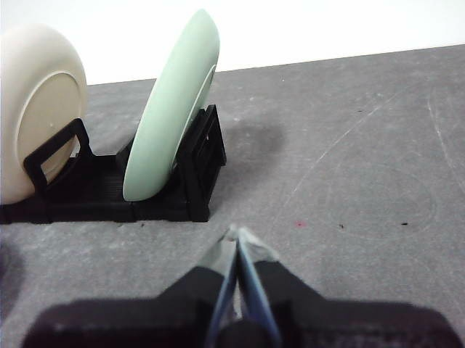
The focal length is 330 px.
Q1. i need the depth for the pale green plate at x=178, y=96
A1. 9.6 in

